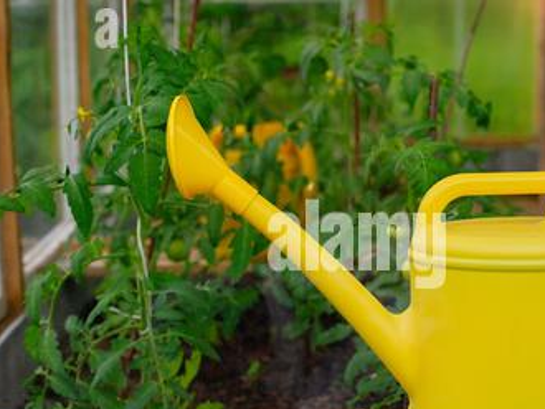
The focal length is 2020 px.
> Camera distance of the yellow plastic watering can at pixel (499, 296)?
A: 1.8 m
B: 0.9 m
A
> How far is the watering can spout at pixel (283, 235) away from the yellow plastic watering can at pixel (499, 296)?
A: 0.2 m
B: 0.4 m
A
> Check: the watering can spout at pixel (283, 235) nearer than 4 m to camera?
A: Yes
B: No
A
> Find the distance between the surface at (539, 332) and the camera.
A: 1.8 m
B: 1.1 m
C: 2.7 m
A
